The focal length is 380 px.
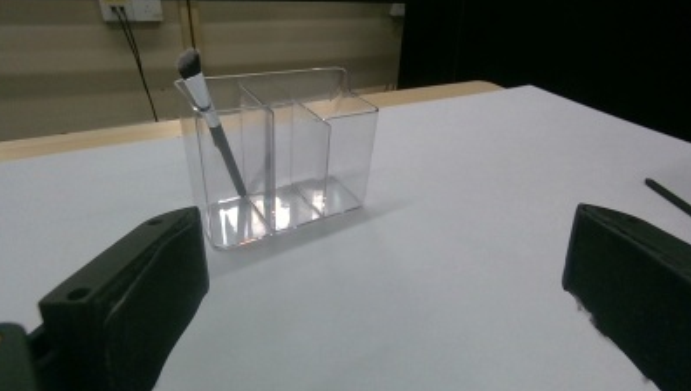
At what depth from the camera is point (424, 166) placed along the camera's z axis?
39.1 cm

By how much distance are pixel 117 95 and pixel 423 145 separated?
126.1 cm

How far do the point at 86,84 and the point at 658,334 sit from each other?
4.997 ft

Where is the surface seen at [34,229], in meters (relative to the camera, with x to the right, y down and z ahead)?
(-0.217, 0.024, 0.264)

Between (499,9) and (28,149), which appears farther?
(499,9)

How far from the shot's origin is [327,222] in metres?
0.299

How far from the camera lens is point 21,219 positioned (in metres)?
0.272

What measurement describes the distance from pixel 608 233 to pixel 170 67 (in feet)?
4.997

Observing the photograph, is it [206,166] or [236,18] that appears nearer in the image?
[206,166]

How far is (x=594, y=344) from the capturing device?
223 mm

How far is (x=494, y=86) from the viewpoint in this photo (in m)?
0.728

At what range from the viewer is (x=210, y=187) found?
233mm

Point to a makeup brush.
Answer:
[212,117]

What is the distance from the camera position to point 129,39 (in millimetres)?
1229

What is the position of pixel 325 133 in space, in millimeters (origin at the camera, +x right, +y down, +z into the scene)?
(-13, -42, 255)

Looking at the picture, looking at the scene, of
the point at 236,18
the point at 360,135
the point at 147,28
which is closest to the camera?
the point at 360,135

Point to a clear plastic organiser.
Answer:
(278,157)

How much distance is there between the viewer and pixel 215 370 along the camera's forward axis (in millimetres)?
191

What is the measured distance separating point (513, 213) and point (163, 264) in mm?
322
